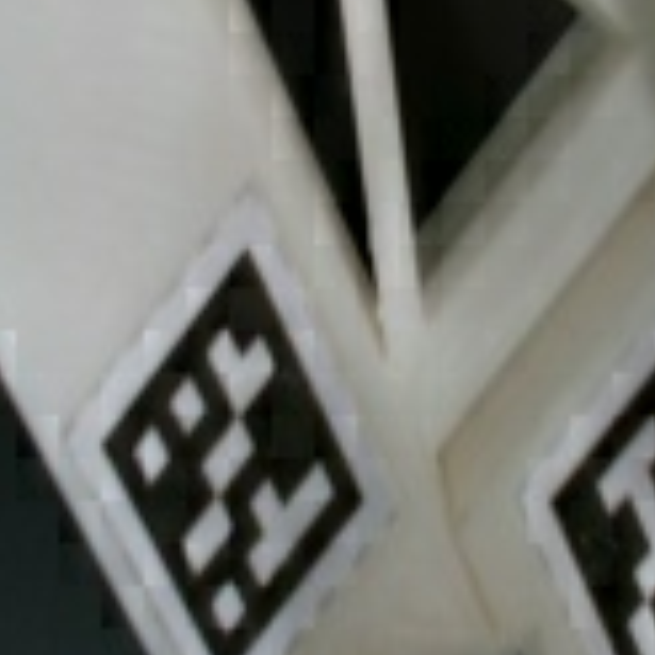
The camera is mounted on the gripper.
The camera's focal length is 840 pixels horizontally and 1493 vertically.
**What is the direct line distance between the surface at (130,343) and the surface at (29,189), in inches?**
0.5 in

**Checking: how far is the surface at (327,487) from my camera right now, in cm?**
9.4 cm

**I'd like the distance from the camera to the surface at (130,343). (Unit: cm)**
9.3 cm

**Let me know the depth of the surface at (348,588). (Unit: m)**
0.096 m

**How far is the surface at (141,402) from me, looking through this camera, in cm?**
9.3 cm

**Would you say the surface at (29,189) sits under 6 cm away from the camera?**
No

